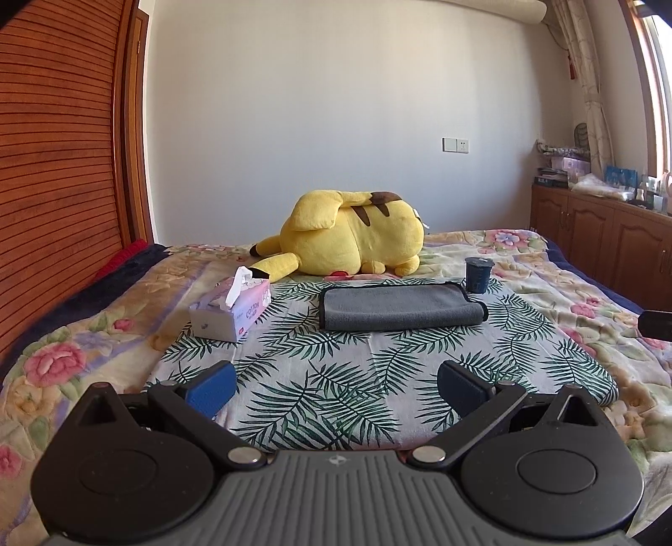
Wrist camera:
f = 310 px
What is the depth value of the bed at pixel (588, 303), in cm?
61.5

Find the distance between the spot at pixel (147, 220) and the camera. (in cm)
168.0

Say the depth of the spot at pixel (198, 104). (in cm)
150.5

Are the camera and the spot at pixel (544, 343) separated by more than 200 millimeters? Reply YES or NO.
YES.

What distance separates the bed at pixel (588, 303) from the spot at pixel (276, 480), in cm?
86.2

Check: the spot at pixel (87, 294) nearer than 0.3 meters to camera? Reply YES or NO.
NO.

